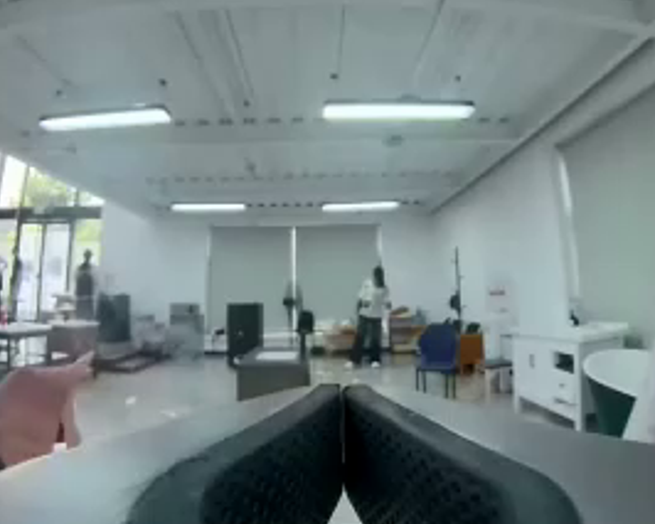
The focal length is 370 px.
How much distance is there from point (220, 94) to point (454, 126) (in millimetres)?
2292

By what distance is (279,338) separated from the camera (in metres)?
5.426

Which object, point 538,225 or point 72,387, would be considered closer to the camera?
point 72,387

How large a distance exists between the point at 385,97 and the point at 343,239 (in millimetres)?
2773

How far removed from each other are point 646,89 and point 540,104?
100.1cm

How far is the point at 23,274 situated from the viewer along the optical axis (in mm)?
5133

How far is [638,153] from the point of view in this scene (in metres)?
2.309

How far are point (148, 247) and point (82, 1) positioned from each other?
14.437ft

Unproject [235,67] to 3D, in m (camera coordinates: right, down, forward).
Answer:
(-0.699, -1.436, 2.493)

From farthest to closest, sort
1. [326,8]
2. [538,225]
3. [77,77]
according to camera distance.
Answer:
[538,225]
[77,77]
[326,8]

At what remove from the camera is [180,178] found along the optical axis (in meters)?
5.097

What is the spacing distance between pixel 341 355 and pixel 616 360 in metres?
3.896

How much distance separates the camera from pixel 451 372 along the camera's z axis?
3707mm

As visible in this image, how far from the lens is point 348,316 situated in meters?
5.470

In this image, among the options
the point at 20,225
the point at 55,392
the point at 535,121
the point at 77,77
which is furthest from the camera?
the point at 20,225

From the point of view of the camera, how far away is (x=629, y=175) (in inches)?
96.30

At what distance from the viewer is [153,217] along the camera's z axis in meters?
5.538

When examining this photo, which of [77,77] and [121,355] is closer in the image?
[77,77]

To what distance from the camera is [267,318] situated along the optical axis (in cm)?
545.0

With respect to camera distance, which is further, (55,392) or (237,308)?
(237,308)

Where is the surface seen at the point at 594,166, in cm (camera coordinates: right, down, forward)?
(239.6, -79.2, 283.4)

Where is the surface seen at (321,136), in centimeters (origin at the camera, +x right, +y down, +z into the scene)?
(-6.0, -121.1, 345.7)

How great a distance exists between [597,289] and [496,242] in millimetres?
1625
